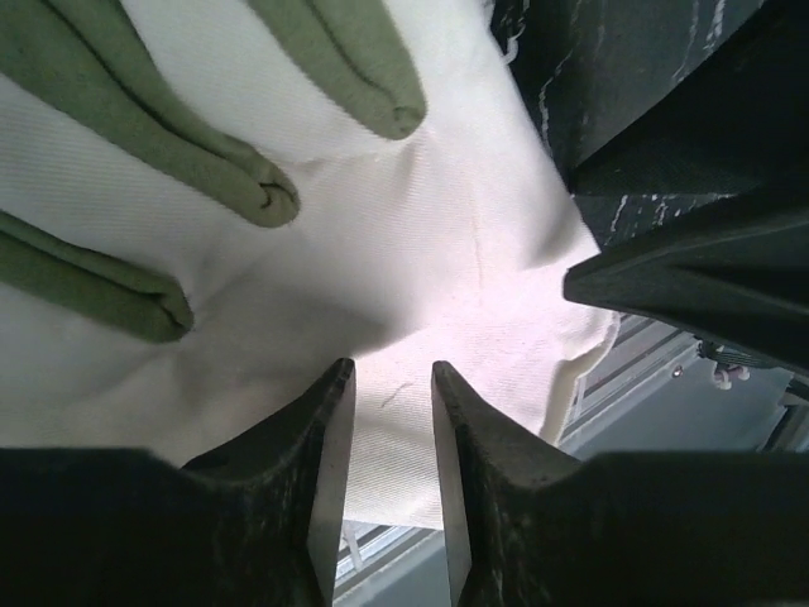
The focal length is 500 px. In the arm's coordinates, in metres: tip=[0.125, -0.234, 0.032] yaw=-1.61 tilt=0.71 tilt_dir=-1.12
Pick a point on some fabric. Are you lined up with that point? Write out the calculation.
Fabric: at (427, 249)
Going straight down, the gripper lands at: (373, 353)
Offset right in the picture ≈ 0.020 m
Offset up in the picture ≈ 0.031 m
Picture right, in the arm's axes = (cos(yaw), sin(yaw)) = (cos(-1.61), sin(-1.61)) = (-0.039, -0.999)
Picture up, in the arm's axes = (-sin(yaw), cos(yaw)) = (0.999, -0.039)
Move = offset right × picture right + offset up × picture up = 0.020 × (-0.039, -0.999) + 0.031 × (0.999, -0.039) = (0.030, -0.021) m
Target = tip + move = (0.125, -0.234) + (0.030, -0.021) = (0.155, -0.255) m
Distance to move = √(0.030² + (-0.021)²) = 0.037 m
Lined up (within 0.02 m)? 0.037 ≥ 0.02, so no
